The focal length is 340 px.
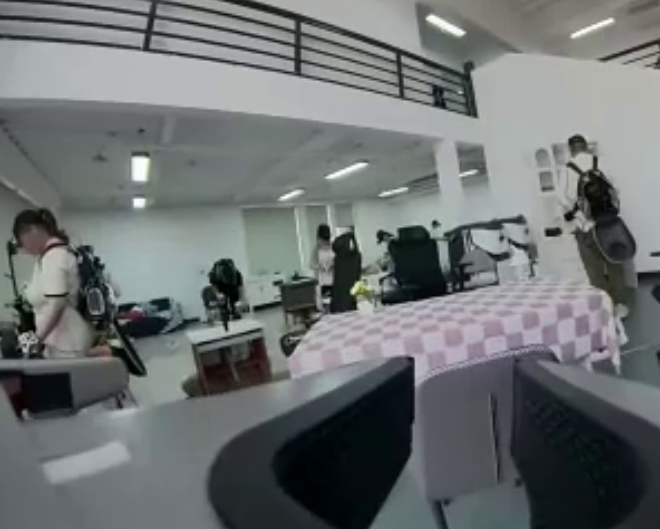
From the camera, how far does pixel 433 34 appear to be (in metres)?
4.672

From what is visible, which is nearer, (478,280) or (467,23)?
(478,280)

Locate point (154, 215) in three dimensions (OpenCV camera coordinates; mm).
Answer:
(-3476, -845, 6784)

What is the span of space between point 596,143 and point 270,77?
3.797 meters

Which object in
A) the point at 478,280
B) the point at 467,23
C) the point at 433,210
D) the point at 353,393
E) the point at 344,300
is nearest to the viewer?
the point at 353,393

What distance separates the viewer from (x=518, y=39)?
5000 millimetres

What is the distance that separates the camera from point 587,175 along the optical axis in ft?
8.118

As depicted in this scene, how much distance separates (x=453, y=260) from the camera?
379.5 centimetres

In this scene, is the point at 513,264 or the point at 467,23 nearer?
the point at 513,264

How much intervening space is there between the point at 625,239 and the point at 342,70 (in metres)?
3.599

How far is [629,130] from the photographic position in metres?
2.600

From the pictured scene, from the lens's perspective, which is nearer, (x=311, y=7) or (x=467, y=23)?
(x=311, y=7)

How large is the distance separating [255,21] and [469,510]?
415.0 cm

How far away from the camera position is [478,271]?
11.339 ft

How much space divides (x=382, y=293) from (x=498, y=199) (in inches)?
90.05

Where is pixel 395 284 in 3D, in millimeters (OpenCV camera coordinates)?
(676, 222, 3565)

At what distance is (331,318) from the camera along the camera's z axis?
167.4 centimetres

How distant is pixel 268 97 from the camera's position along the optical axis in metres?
3.042

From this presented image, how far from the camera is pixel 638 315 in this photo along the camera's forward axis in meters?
2.193

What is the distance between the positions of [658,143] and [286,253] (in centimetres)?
704.1

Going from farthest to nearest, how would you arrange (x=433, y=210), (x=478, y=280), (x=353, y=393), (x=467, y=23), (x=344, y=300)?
(x=433, y=210) > (x=467, y=23) > (x=478, y=280) > (x=344, y=300) > (x=353, y=393)

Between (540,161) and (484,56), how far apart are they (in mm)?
3444

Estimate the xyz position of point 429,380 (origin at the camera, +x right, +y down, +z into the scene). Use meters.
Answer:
(0.183, 0.235, 0.647)
